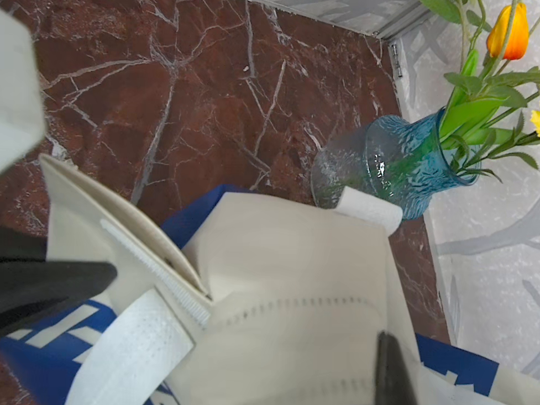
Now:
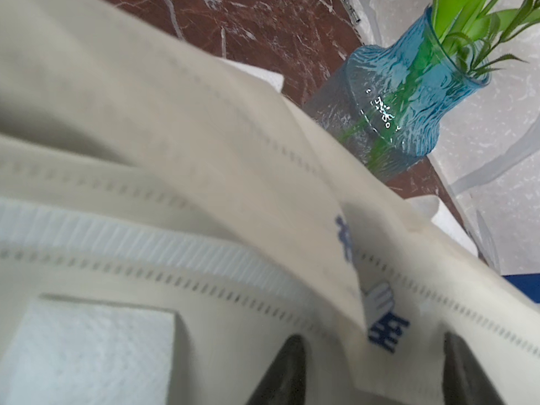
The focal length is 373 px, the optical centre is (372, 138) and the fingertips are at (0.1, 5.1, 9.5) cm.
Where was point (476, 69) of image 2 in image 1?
[466, 169]
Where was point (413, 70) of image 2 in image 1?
[418, 152]
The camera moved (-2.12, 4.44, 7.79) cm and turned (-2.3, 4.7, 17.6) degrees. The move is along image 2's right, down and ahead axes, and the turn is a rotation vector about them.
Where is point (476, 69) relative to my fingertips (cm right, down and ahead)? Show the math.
Same point in image 1: (466, 169)
Lens distortion: small, but non-square pixels can throw off triangulation
Depth ≈ 32.6 cm
Right of the camera ≈ 9.1 cm
Down from the camera ≈ -5.6 cm
From the fingertips = (right, down, depth) − fingertips = (9.1, -5.6, 32.6) − (0.1, 5.1, 9.5) = (9.0, -10.7, 23.1) cm
Would closing now pinch that exact spot? no
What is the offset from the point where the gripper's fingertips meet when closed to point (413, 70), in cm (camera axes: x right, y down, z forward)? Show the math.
Same point in image 1: (418, 152)
Lens distortion: small, but non-square pixels can throw off triangulation
Depth ≈ 33.5 cm
Right of the camera ≈ 3.7 cm
Down from the camera ≈ -5.6 cm
From the fingertips = (right, down, depth) − fingertips = (3.7, -5.6, 33.5) − (0.1, 5.1, 9.5) = (3.6, -10.7, 24.0) cm
Would closing now pinch that exact spot? no
